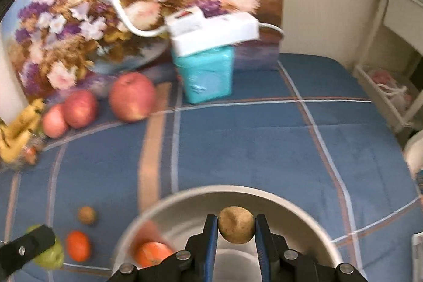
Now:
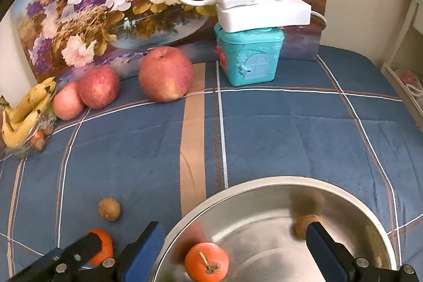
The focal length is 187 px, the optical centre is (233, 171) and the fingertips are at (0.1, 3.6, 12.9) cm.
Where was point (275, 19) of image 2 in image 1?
[222, 39]
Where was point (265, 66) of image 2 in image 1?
[218, 83]
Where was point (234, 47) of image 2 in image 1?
[185, 70]
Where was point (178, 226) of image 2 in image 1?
[129, 228]
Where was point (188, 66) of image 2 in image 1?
[150, 90]
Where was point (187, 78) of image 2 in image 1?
[149, 100]
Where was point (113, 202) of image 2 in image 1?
[90, 210]
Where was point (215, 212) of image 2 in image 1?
[160, 217]
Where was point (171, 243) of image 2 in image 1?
[124, 242]
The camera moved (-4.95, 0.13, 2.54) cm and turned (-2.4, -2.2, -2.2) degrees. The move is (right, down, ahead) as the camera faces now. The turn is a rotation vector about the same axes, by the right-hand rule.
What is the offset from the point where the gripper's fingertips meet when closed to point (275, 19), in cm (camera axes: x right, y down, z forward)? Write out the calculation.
Same point in image 1: (222, 39)
Lens distortion: too large to triangulate
Depth by eye: about 16.0 cm
Right of the camera: about 4.8 cm
Down from the camera: about -17.6 cm
Offset = (right, down, depth) - fingertips = (4.8, -17.6, 16.0) - (0.1, 3.6, 12.9) = (4.7, -21.2, 3.1) cm
Is that point where the fingertips would close? no
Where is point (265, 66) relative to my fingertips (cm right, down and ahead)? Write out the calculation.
Same point in image 1: (218, 83)
Lens distortion: too large to triangulate
Depth by eye: about 21.6 cm
Right of the camera: about 4.1 cm
Down from the camera: about -13.9 cm
Offset = (right, down, depth) - fingertips = (4.1, -13.9, 21.6) - (0.1, 3.6, 12.9) = (4.0, -17.5, 8.7) cm
Is that point where the fingertips would close? no
